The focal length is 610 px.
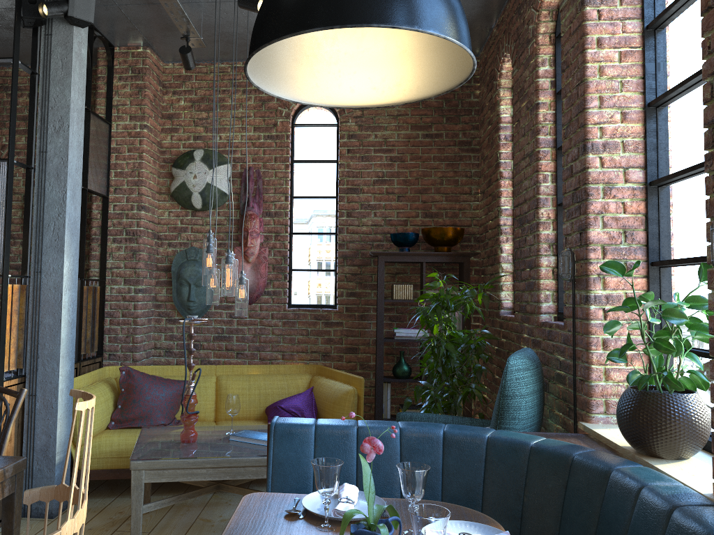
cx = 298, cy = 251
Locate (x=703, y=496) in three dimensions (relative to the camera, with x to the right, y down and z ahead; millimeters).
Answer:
(1095, 662, 1660)

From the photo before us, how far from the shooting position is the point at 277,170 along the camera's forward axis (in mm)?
5171

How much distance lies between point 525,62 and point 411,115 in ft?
4.92

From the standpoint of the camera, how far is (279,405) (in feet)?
14.7

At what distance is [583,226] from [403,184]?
2.44 meters

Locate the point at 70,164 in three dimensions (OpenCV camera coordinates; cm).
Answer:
(-140, -53, 377)

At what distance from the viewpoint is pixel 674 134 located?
8.15 ft

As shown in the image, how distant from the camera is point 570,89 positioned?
113 inches

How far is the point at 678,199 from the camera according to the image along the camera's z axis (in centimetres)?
245

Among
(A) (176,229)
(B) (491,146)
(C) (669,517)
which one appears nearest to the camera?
(C) (669,517)

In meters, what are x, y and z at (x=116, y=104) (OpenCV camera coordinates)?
(-1.47, -1.19, 4.96)

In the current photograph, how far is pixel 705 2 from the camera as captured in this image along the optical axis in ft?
5.75

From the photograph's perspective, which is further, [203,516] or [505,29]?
[505,29]

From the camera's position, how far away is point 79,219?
12.8 ft

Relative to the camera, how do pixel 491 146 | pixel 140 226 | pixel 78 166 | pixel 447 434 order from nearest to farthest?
pixel 447 434
pixel 78 166
pixel 491 146
pixel 140 226

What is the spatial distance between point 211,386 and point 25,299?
160 centimetres

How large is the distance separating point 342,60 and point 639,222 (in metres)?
1.69

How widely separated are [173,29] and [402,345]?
9.99ft

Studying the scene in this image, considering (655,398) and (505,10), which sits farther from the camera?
(505,10)

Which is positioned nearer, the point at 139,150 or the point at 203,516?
the point at 203,516

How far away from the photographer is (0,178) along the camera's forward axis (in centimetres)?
352

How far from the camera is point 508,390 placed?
265 centimetres

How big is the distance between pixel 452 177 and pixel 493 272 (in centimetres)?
97
